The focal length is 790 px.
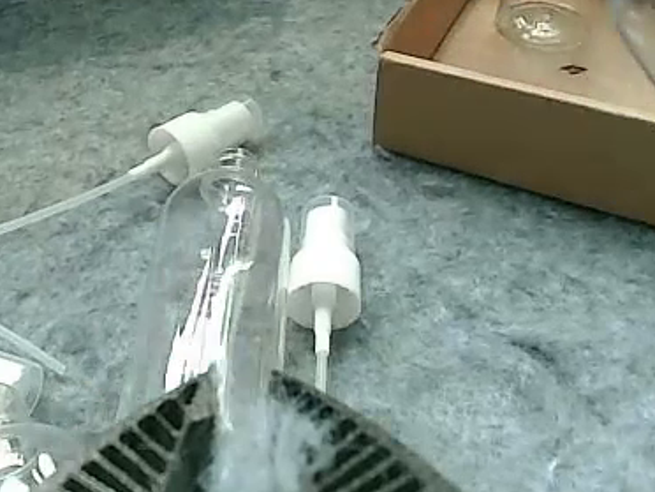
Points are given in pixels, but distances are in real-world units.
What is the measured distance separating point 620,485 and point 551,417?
0.02 meters

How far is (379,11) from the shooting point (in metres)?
0.38

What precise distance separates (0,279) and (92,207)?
4.3 cm

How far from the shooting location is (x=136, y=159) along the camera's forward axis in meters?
0.30

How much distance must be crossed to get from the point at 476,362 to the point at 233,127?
4.84 inches

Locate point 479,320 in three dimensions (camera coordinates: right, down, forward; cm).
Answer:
(4.7, 2.3, 25.2)

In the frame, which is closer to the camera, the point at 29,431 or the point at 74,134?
the point at 29,431

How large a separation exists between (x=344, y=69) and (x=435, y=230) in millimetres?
100

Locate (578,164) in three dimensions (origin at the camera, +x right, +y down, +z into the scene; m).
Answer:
(0.083, -0.027, 0.276)

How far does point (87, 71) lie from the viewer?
338 millimetres

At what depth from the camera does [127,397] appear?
0.22m

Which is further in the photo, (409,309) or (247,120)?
(247,120)

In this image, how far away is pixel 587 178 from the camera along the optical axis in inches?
10.96

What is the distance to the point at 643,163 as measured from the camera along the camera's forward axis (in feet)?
0.87

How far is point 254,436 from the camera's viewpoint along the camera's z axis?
0.385 ft

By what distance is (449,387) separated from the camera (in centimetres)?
23.5

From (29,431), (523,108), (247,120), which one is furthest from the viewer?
(247,120)

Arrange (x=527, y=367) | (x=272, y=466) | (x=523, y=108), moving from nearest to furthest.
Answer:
1. (x=272, y=466)
2. (x=527, y=367)
3. (x=523, y=108)

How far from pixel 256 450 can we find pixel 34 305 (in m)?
0.15

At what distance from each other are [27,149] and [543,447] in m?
0.21

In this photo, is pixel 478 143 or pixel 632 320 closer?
pixel 632 320

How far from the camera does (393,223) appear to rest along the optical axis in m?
0.28

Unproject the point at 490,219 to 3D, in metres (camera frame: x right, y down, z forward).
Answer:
(0.056, -0.009, 0.284)
